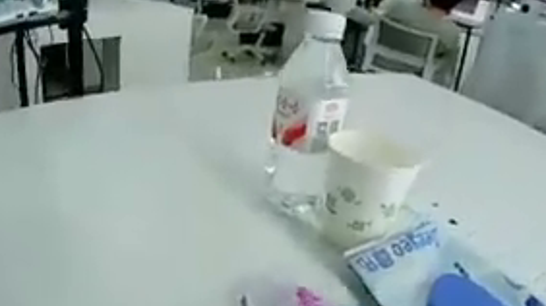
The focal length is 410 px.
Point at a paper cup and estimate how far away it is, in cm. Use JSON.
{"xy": [368, 179], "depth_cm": 30.6}
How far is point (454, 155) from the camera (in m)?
0.572
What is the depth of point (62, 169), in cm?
40.5
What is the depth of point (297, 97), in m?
0.331
